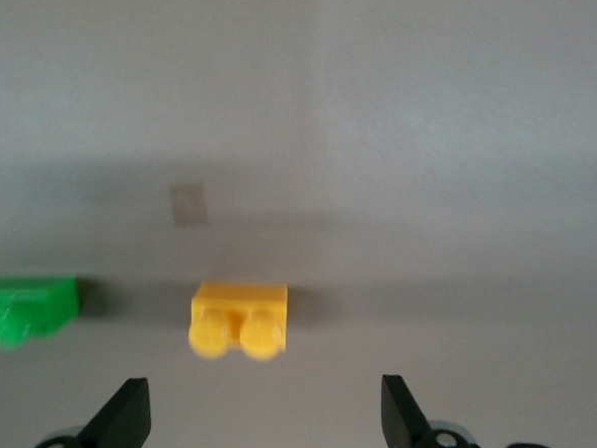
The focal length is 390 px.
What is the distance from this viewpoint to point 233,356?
11.83 inches

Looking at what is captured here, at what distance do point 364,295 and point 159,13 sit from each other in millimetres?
239

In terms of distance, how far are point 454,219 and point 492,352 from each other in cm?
11.4

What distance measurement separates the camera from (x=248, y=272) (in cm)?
28.9

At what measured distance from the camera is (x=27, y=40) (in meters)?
0.25

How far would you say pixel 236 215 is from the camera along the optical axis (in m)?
0.28

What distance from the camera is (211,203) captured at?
278mm

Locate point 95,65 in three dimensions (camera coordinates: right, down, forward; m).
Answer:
(-0.134, -0.105, 0.258)

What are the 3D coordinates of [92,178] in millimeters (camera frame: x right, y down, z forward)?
(-144, -31, 272)

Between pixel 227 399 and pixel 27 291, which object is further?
pixel 227 399

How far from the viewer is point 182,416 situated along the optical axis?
308 millimetres

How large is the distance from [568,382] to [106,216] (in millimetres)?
382

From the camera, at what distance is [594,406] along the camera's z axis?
1.052ft

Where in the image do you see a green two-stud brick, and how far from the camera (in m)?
[20,308], 0.236 m

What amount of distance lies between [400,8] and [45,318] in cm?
30.5

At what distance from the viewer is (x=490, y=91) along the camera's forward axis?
272 millimetres

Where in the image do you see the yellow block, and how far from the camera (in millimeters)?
(237, 318), 259 millimeters

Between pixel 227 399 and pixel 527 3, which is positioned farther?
pixel 227 399
